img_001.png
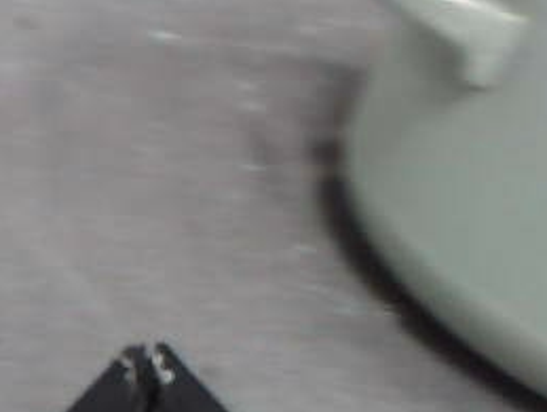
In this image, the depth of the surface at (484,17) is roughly 303 mm.
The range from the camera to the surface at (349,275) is 389 mm.
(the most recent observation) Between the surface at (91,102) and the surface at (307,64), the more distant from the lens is the surface at (307,64).
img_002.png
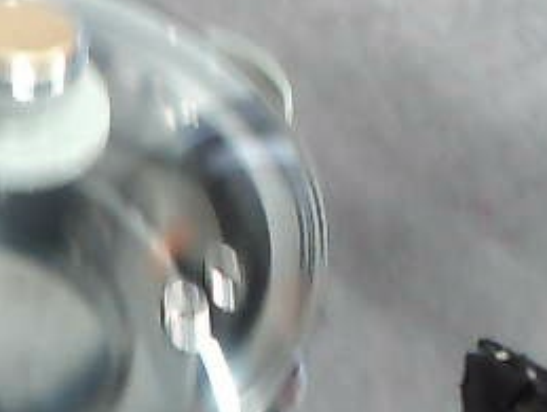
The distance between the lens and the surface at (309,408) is 479 mm.
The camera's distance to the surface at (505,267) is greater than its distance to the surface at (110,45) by 176 mm.
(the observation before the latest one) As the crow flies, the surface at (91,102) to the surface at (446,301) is 198 mm.
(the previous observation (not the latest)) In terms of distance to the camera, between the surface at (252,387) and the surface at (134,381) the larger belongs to the surface at (252,387).
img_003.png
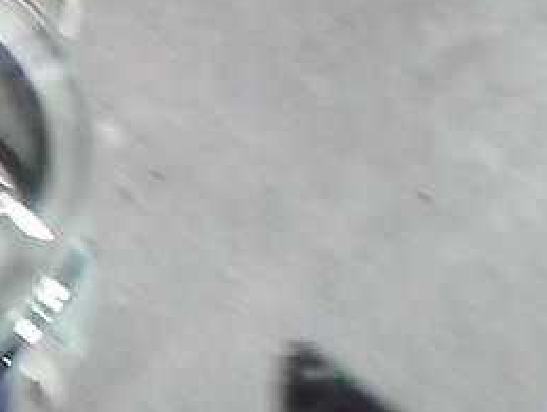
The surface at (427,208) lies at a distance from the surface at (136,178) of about 177 mm.
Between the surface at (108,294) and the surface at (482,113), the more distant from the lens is the surface at (482,113).
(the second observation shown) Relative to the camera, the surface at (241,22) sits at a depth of 690 mm.
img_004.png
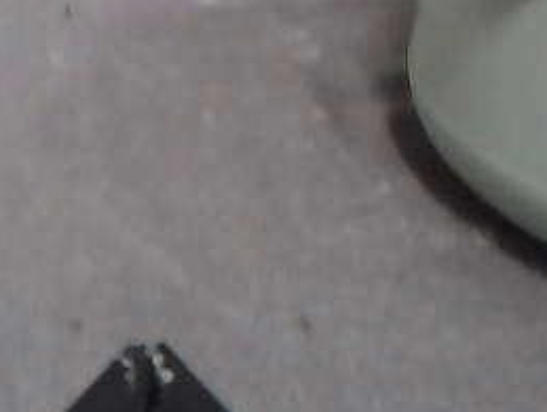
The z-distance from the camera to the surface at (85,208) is 361 mm.
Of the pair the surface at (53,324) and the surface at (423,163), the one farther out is the surface at (423,163).
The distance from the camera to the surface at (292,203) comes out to 375 mm.
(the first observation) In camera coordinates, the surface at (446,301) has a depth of 343 mm.
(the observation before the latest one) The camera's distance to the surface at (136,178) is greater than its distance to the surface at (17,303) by 212 mm.
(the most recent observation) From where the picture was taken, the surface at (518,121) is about 323 mm away.
